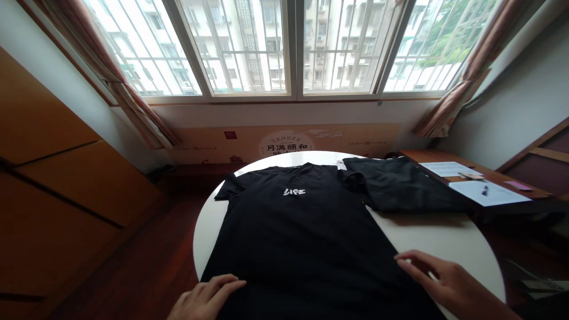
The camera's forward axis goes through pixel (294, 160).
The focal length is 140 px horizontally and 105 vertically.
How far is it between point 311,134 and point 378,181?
1076mm

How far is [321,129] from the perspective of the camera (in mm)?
1411

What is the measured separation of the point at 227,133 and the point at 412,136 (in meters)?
1.95

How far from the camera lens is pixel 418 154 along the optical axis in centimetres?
133.9

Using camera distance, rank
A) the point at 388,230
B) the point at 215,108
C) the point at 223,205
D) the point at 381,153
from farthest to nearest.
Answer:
1. the point at 381,153
2. the point at 215,108
3. the point at 223,205
4. the point at 388,230

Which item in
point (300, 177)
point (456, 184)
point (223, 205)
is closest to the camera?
point (223, 205)

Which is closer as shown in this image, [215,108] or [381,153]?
[215,108]

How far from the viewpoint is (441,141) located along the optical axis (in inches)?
57.11

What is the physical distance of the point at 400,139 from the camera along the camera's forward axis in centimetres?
155.8

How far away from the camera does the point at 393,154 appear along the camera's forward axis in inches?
55.49

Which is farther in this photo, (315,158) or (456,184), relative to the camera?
(456,184)

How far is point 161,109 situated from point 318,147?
1504 millimetres

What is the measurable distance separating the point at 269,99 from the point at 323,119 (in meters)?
0.54

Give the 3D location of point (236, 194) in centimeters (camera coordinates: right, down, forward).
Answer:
(-20.1, 15.6, 49.0)

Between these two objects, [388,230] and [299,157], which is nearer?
[388,230]

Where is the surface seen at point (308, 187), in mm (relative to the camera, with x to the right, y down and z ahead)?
(49, 130, 518)

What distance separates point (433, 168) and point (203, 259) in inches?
58.87

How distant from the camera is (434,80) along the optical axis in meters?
1.53

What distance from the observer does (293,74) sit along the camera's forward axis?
1.12 metres

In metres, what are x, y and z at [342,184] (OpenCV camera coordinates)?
(0.177, 0.117, 0.523)

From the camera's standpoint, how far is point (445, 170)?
1.03 metres

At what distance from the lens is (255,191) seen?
0.50m

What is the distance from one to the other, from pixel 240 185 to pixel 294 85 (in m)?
1.16
